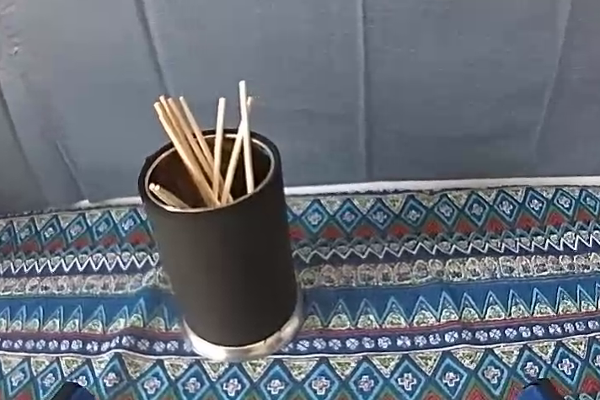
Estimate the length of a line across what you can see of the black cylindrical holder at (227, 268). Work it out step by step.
True size ≈ 10.1 cm
Opposite edges: (160, 258), (289, 239)
Size in pixels = sqrt((289 - 160)^2 + (258 - 239)^2) = 130 px
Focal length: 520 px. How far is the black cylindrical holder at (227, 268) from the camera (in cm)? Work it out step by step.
Distance = focal length * true size / size in pixels = 520 * 10.1 / 130 = 40.4 cm
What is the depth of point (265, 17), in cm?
46.1
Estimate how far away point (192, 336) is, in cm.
46.4
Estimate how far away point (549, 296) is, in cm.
47.2
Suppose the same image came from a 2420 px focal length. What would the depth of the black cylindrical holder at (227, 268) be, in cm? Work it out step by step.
Distance = focal length * true size / size in pixels = 2420 * 10.1 / 130 = 188.0 cm
